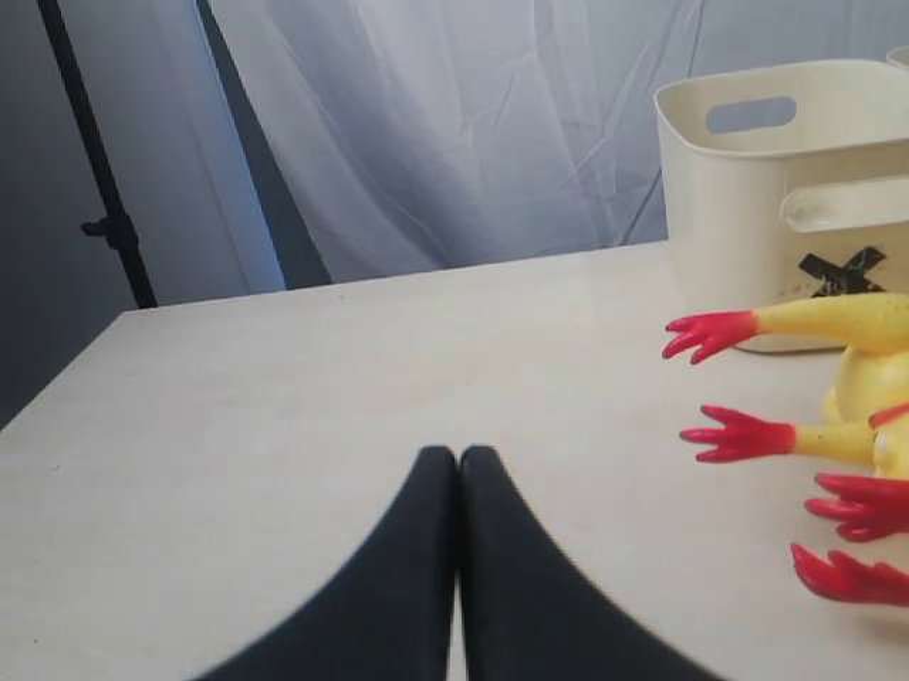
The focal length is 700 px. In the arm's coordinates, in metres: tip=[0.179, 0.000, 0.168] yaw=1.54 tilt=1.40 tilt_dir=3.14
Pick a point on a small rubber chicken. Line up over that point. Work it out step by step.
Small rubber chicken: pixel (878, 322)
Going straight down, the gripper lands: below the image
Gap right in the image: about 0.187 m
Gap up in the image: about 0.202 m
Image right, in the arm's axes = (cos(yaw), sin(yaw)) = (cos(1.54), sin(1.54)) = (0.031, 1.000)
Image up, in the arm's axes = (-sin(yaw), cos(yaw)) = (-1.000, 0.031)
Move = gap right * image right + gap up * image up = 0.187 * (0.031, 1.000) + 0.202 * (-1.000, 0.031) = (-0.196, 0.193) m
New position = tip + move = (0.179, 0.000) + (-0.196, 0.193) = (-0.017, 0.193) m
Distance to move = sqrt((-0.196)^2 + 0.193^2) = 0.275 m
Lined up before moving (within 0.02 m)? 0.275 >= 0.02, so no
